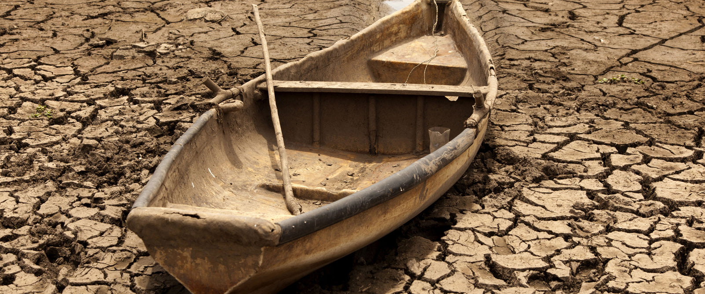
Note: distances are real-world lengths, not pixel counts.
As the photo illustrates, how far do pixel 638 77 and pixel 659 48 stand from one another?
959 millimetres

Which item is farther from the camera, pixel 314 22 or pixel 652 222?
pixel 314 22

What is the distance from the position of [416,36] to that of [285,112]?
2.21 meters

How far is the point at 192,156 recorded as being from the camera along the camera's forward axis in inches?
136

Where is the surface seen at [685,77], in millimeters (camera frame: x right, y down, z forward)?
(3155, -654, 5917)

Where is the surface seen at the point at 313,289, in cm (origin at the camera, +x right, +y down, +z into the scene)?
(-20, 75, 328)

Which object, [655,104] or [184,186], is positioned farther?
[655,104]

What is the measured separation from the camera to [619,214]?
3.88 metres

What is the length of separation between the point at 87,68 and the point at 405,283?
14.2 ft

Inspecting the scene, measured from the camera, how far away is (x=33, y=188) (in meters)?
4.13

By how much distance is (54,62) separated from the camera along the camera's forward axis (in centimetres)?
627

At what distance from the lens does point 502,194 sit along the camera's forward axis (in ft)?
13.7

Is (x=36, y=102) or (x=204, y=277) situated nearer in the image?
(x=204, y=277)

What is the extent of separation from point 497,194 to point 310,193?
4.30ft

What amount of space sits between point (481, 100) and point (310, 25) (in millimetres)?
4162

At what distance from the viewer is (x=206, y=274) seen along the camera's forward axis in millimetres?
2677

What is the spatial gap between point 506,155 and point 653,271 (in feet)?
5.00

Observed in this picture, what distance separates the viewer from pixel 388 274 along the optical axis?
11.1 ft

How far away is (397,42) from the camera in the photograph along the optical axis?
6201 millimetres

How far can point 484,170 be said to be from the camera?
4487mm

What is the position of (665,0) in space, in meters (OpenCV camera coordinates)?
(4.06, -1.90, 8.13)

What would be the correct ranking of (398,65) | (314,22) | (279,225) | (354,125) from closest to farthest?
(279,225) < (354,125) < (398,65) < (314,22)

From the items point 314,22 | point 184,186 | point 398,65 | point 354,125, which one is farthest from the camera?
point 314,22
